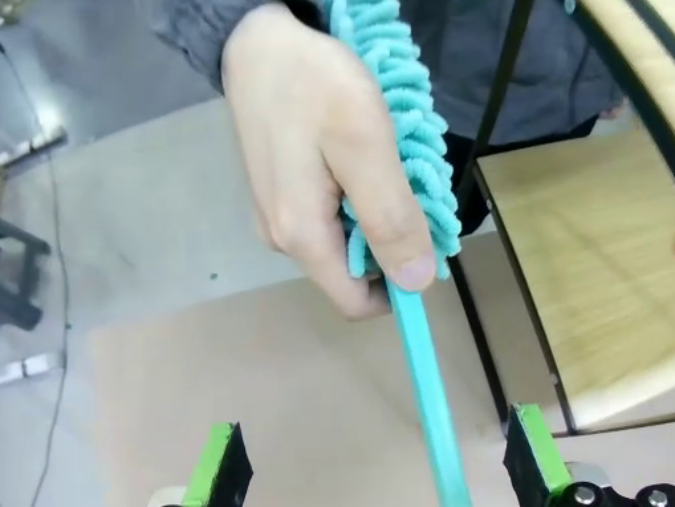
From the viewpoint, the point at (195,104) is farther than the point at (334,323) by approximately 1.286 metres.
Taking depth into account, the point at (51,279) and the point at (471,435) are 1.592 metres apart.
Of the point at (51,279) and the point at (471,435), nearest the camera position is the point at (471,435).
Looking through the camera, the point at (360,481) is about 0.401 metres away.
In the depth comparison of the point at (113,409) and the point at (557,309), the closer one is the point at (557,309).
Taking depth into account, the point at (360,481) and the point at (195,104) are 1.659 metres apart.
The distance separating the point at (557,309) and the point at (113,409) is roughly 0.421 metres.
